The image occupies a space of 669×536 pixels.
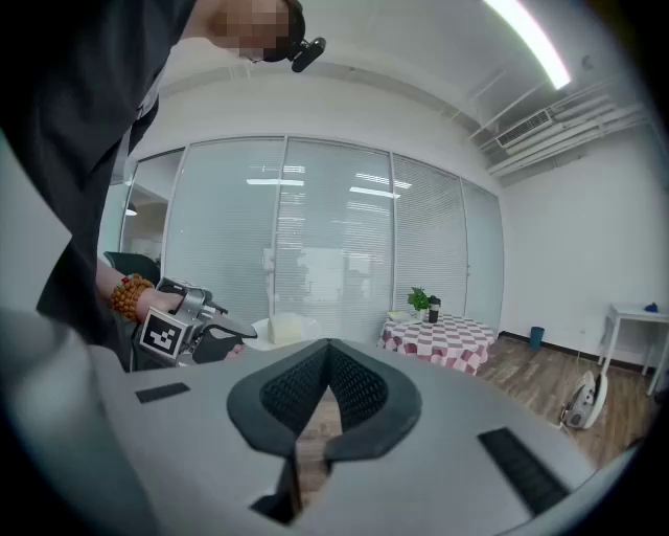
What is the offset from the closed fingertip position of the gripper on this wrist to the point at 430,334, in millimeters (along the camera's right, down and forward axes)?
(644, 404, 786)

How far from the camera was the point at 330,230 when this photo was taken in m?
1.354

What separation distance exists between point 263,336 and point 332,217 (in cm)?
122.7

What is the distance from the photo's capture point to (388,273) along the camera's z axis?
1.440 m

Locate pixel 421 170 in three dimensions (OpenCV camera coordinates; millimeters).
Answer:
(1043, -1112, 1550)

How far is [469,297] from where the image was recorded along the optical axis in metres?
1.624

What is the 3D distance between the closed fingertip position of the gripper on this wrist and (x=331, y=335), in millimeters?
1364

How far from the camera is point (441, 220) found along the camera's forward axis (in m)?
1.568

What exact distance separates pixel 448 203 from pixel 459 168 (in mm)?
697

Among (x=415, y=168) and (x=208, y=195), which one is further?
(x=415, y=168)

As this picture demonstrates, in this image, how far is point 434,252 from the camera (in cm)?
153.4

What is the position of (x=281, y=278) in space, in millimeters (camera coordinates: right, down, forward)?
(-427, 118, 1277)

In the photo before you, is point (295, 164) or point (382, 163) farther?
point (382, 163)

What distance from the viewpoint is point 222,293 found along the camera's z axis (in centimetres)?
116.4

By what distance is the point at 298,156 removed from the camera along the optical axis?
1.314 meters

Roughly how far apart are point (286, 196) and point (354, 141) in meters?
0.924

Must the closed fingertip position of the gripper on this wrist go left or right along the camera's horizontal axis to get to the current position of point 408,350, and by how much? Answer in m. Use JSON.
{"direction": "right", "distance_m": 0.456}

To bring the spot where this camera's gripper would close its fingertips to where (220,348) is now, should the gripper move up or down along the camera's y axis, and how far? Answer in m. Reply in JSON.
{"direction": "down", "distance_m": 0.092}

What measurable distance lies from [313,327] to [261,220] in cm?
119.4

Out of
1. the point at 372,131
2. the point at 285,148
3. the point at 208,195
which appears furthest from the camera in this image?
the point at 372,131

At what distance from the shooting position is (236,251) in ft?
3.916

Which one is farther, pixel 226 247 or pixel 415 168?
pixel 415 168

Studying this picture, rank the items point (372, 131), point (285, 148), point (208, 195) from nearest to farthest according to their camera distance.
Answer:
point (208, 195), point (285, 148), point (372, 131)

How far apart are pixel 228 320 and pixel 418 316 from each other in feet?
4.513

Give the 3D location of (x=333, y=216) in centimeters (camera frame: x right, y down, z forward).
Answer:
(0.8, -43.0, 136.1)

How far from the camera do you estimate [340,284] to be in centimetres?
136.1

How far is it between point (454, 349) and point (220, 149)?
2.448 meters
